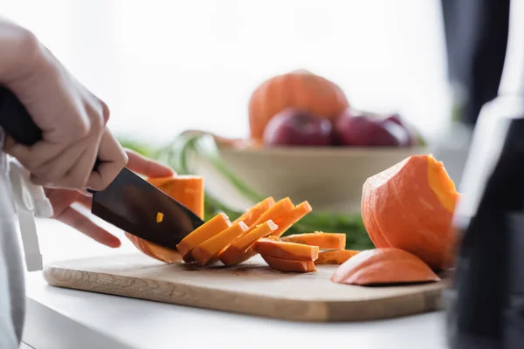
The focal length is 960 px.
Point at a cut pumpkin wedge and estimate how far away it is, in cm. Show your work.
Position in the image: (286, 249)
Edges: (253, 245), (318, 254)
Apparent span = sqrt((318 - 253)^2 + (254 - 245)^2) = 66 px
True span ≈ 5.4 cm
Distance = focal length * true span / apparent span = 960 * 5.4 / 66 = 78.5 cm
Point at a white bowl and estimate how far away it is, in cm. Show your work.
Position in the image: (305, 173)
Edges: (200, 173), (425, 150)
Apparent span = sqrt((425 - 200)^2 + (173 - 150)^2) = 226 px
True span ≈ 28.1 cm
Distance = focal length * true span / apparent span = 960 * 28.1 / 226 = 119.4 cm
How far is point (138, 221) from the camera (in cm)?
83.7
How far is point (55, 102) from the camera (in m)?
0.665
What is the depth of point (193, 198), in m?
0.891
